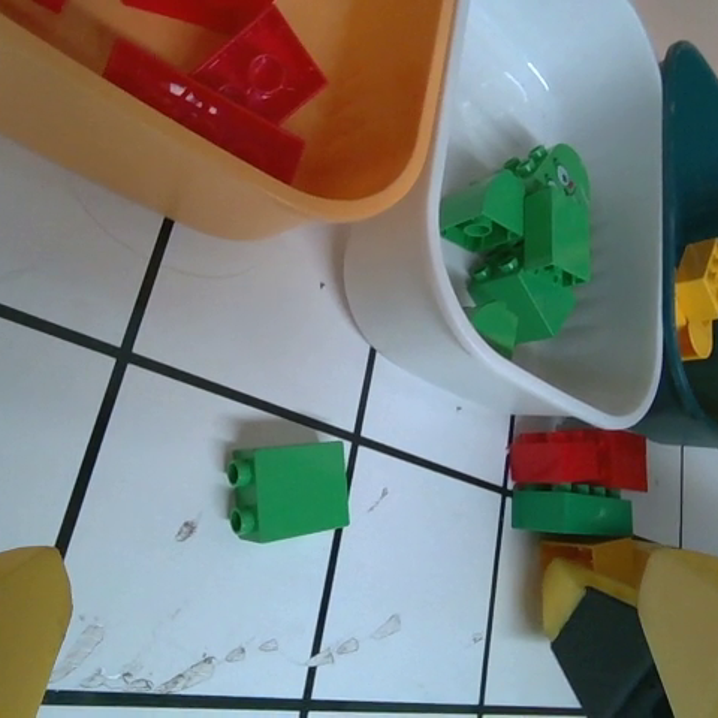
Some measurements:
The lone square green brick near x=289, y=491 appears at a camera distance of 205 mm.
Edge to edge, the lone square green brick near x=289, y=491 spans 42 mm.
